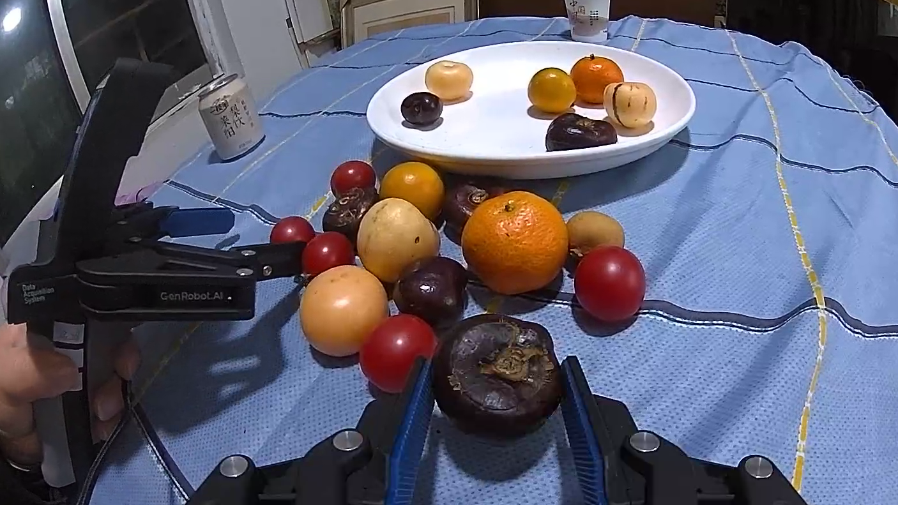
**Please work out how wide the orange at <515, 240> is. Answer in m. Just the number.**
0.045

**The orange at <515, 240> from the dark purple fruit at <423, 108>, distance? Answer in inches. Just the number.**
7.1

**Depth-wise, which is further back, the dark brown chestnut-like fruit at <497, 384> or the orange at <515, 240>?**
orange

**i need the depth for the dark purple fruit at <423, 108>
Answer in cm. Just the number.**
28.4

